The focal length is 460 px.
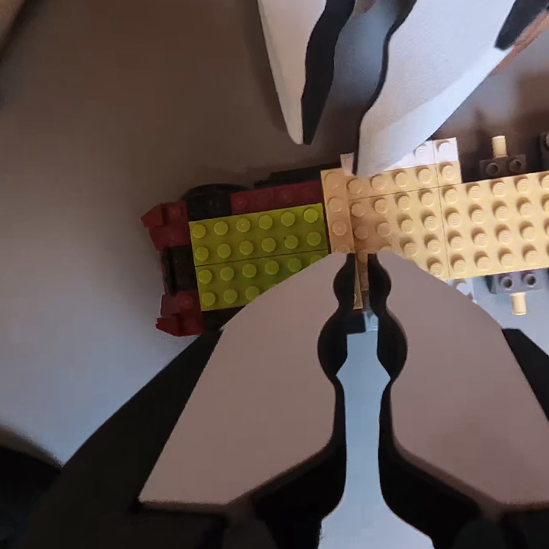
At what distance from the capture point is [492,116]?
16.0 cm

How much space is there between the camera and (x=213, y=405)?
82mm

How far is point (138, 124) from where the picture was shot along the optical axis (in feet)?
0.662

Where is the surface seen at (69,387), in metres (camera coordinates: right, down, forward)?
(-0.083, 0.048, 0.213)

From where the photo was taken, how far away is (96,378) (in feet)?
0.689

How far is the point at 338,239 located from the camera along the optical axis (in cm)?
15.5

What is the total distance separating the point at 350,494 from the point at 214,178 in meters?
0.139

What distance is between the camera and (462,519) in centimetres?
6.1

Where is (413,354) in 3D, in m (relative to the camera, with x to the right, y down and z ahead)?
(0.028, 0.016, 0.085)

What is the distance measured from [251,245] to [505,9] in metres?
0.103

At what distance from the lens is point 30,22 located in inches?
8.42

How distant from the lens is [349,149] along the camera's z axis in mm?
177

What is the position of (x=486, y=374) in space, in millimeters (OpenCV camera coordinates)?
(39, 18, 78)

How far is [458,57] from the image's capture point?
102mm
